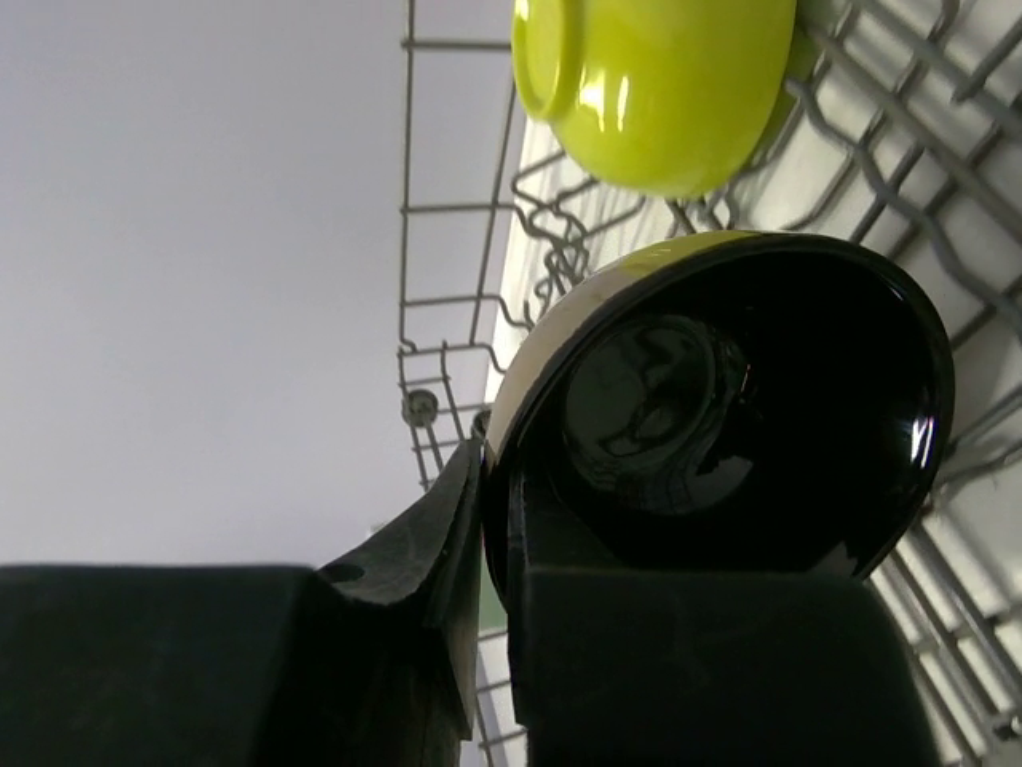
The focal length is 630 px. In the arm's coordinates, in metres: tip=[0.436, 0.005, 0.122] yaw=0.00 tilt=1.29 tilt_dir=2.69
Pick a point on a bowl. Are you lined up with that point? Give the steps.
Bowl: at (658, 91)
Spot straight below the gripper: (794, 409)
Offset right in the picture ~ -0.066 m
Offset up in the picture ~ 0.079 m
Picture right, in the arm's axes = (cos(yaw), sin(yaw)) = (cos(0.00), sin(0.00)) = (1.000, 0.000)
Picture up, in the arm's axes = (-sin(yaw), cos(yaw)) = (0.000, 1.000)
Move = offset right * picture right + offset up * picture up = -0.066 * (1.000, 0.000) + 0.079 * (0.000, 1.000) = (-0.066, 0.079) m
New position = tip + move = (0.436, 0.005) + (-0.066, 0.079) = (0.370, 0.084) m
Length of the move = sqrt((-0.066)**2 + 0.079**2) = 0.103 m
Lined up (within 0.02 m)? 0.103 >= 0.02, so no
